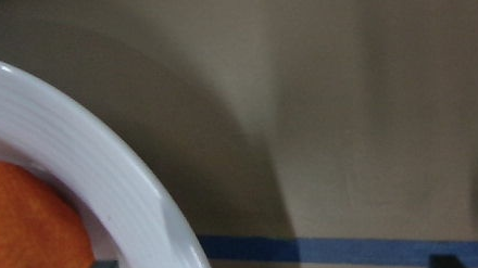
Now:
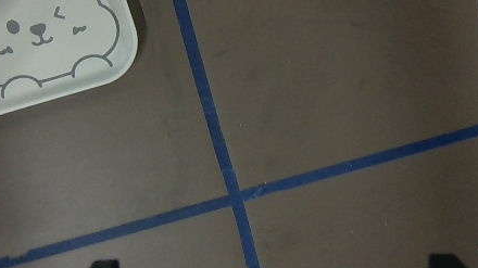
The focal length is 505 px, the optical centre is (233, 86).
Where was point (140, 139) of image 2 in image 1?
[447, 46]
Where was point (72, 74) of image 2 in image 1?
out of view
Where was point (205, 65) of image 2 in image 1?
out of view
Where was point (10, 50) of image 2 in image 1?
out of view
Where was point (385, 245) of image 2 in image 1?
out of view
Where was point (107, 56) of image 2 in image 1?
out of view
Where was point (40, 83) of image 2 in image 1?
out of view
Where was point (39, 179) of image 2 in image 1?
[195, 93]
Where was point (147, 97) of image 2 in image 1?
out of view
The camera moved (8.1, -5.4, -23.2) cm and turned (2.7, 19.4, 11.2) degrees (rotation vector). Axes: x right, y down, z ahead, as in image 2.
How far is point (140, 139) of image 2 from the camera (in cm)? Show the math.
Match in image 1: (447, 46)
Lens distortion: small
Without the rotation = (447, 46) rotated by (-2.7, -19.4, -11.2) degrees = (257, 50)
Disparity in x = 257 − 140 = 117 px
Pixels from centre = 257 − 233 = 24 px
Depth = (focal length × move right − pixels from centre × move ahead) / disparity = (505 × 8.1 − 24 × (-23.2)) / 117 = (4090.5 − (-556.8)) / 117 = 4647.3 / 117 = 39.7 cm
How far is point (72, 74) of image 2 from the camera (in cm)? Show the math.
Match in image 1: out of view, so can't triangulate
Depth ≈ 38.6 cm
